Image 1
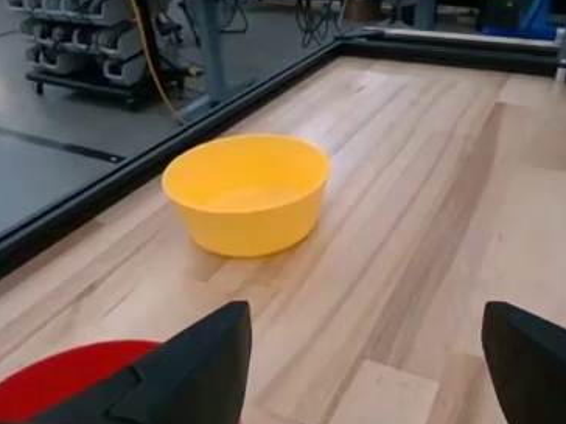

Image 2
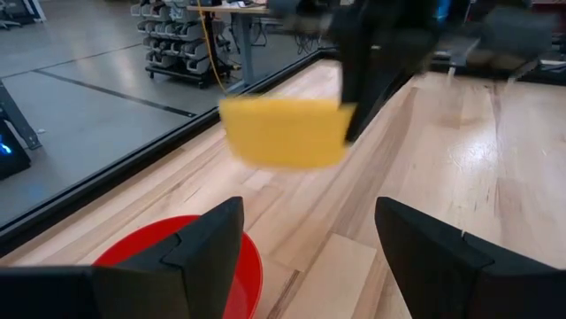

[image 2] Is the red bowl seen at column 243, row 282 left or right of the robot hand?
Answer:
left
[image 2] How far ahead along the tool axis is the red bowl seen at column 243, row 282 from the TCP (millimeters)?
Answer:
77 mm
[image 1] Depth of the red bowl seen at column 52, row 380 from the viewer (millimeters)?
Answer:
221 mm
